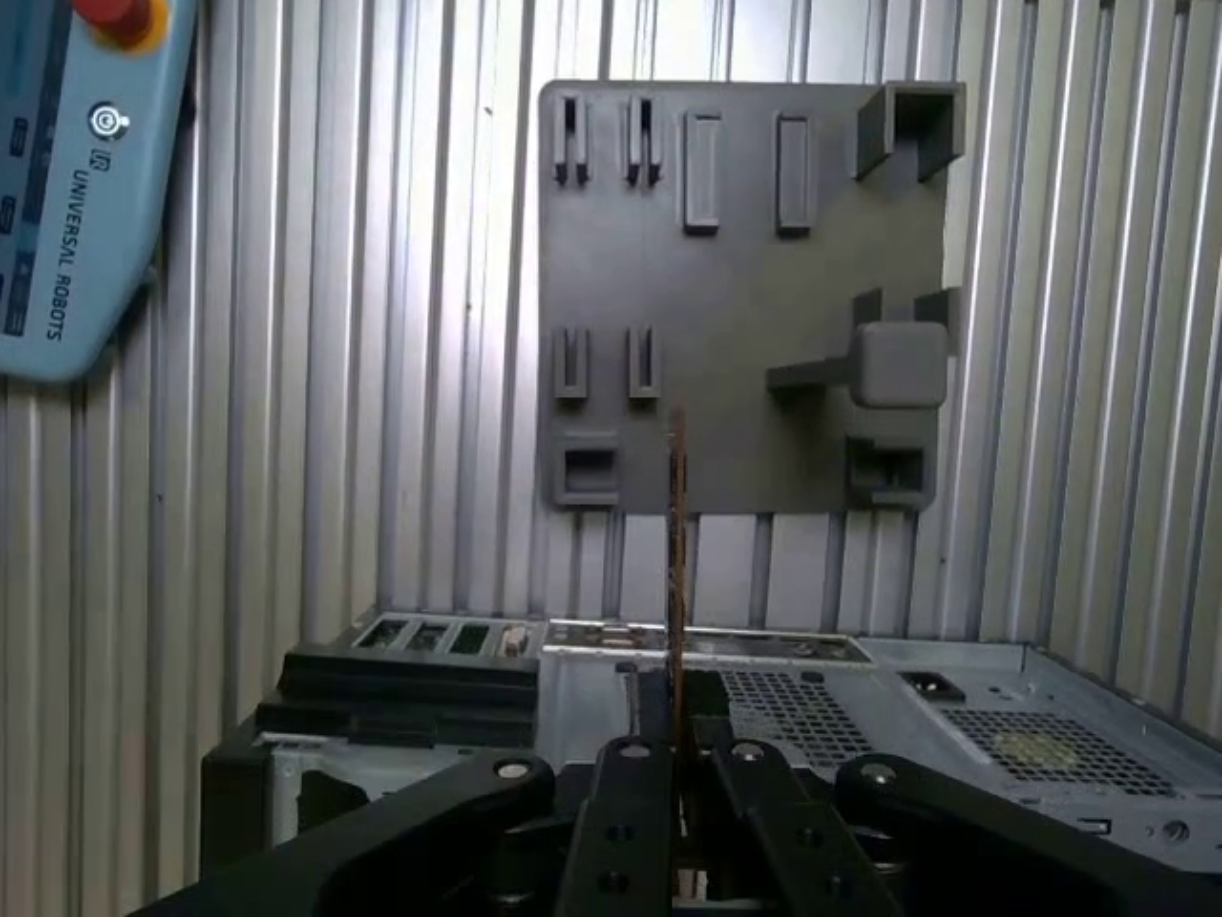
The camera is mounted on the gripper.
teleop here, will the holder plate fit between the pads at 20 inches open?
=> Yep.
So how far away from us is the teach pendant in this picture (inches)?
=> 13.4
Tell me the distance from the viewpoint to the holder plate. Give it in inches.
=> 15.0
